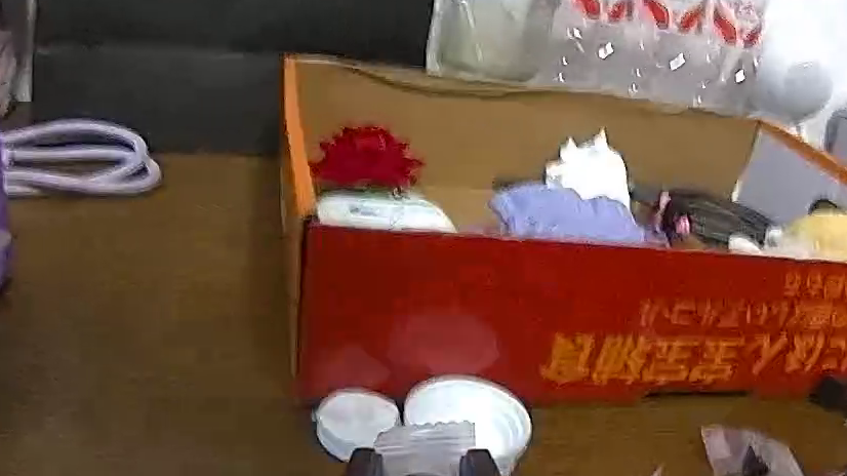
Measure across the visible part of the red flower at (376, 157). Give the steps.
Actual size: about 5.3 cm
Opposite edges: (321, 155), (418, 159)
Size in the image = sqrt((418 - 321)^2 + (159 - 155)^2) = 97 px
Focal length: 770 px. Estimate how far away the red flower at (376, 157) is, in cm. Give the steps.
Depth = focal length * actual size / size in the image = 770 * 5.3 / 97 = 42.1 cm
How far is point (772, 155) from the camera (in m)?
0.472
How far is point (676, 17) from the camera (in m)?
0.542
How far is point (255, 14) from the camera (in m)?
0.436
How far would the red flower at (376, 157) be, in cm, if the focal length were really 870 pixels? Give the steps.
Depth = focal length * actual size / size in the image = 870 * 5.3 / 97 = 47.5 cm
